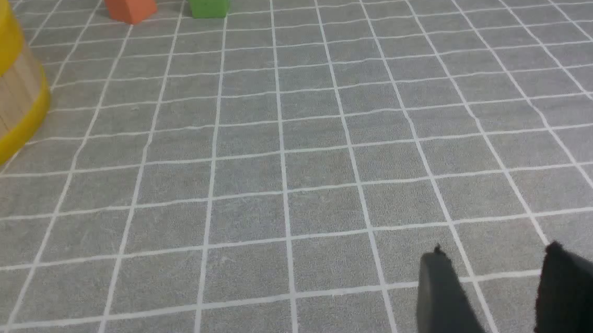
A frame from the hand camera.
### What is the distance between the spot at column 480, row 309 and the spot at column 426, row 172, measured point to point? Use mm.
It's about 103mm.

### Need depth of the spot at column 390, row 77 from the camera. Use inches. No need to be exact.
Somewhere near 16in.

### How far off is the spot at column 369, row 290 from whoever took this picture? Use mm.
Close to 250mm.

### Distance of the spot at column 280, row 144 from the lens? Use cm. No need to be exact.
That's 35cm.

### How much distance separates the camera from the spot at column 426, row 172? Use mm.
Roughly 315mm.

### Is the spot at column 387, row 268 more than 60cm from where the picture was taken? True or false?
False

